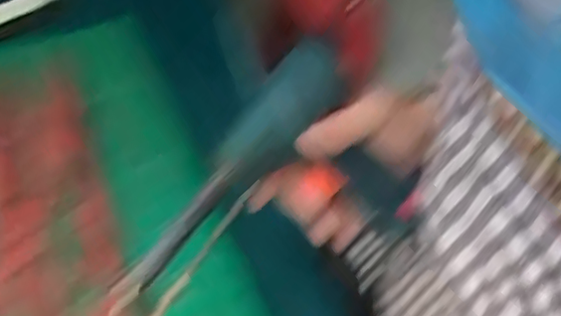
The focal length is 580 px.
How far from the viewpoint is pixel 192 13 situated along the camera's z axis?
3.825 ft

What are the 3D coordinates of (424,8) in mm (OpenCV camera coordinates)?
(535, -557, 2171)

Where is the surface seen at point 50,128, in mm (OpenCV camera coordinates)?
(-196, -25, 497)

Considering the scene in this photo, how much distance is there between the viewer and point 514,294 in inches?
10.75

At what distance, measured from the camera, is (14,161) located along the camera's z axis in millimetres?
457

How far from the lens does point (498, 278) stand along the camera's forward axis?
28.2cm

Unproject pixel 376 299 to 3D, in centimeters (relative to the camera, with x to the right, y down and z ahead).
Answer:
(7.2, 10.6, 43.5)

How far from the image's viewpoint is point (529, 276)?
269mm

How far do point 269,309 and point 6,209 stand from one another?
0.207 m

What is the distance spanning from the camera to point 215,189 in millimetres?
315

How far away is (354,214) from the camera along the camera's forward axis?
36.1 centimetres

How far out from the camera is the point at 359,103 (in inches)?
13.46

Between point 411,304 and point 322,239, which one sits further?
point 411,304

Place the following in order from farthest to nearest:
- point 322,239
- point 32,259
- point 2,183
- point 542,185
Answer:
point 2,183 > point 32,259 > point 322,239 > point 542,185

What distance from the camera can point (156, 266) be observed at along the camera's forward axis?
0.303m

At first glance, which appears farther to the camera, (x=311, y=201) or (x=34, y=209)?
(x=34, y=209)

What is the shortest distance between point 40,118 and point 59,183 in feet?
0.323

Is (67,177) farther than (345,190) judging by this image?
Yes

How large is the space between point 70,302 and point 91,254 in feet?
0.123

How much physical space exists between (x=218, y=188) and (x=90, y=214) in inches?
5.90

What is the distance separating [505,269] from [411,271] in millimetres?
157

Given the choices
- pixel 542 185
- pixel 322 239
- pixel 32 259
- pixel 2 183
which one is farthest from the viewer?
pixel 2 183

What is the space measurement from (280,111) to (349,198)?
76mm
